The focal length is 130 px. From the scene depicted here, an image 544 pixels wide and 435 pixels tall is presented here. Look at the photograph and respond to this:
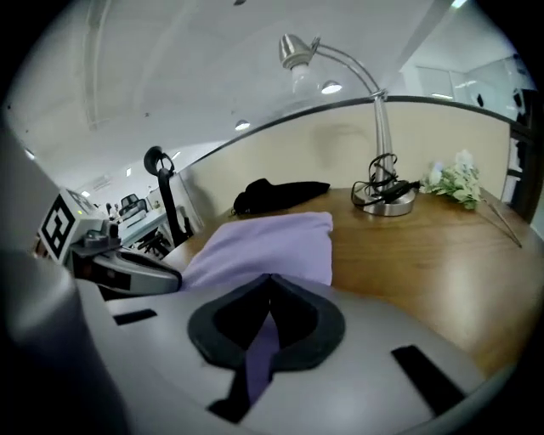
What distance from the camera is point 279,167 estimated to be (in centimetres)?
47.2

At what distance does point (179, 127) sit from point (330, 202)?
4829mm

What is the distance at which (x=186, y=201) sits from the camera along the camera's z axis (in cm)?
96.8

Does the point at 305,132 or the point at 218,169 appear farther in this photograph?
the point at 218,169

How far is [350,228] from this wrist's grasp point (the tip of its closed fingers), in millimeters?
201

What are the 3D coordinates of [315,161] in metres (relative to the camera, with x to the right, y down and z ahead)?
(0.148, -0.169, 0.399)

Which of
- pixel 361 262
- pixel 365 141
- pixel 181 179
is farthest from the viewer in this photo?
pixel 181 179

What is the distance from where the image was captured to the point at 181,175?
0.842 metres

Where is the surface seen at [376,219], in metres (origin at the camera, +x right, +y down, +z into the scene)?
(0.215, 0.015, 0.218)

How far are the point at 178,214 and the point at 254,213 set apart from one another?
111.0 cm

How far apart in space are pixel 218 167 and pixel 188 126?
172.26 inches

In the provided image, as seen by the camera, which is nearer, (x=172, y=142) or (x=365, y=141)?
(x=365, y=141)

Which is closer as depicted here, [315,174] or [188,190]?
[315,174]

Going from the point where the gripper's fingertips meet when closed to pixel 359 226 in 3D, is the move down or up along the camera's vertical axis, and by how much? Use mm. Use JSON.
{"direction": "up", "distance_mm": 26}

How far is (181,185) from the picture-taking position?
0.904 metres

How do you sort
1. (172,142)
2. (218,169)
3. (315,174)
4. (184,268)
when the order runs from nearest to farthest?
(184,268) → (315,174) → (218,169) → (172,142)

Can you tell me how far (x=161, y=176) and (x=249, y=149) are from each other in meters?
0.414

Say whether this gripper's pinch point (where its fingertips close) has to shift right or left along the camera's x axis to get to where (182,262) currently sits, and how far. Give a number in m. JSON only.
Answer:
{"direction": "left", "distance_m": 0.212}

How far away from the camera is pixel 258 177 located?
0.534 metres

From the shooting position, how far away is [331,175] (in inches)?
15.55

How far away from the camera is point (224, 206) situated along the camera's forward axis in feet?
2.402

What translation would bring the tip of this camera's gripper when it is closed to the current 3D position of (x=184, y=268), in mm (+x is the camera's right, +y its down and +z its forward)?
(-188, 73, 137)

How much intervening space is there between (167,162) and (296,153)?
0.768m

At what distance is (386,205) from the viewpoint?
0.207 meters

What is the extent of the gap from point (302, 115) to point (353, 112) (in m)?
0.157

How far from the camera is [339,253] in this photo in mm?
181

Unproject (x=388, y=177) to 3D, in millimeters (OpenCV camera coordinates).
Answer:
(253, -76, 213)
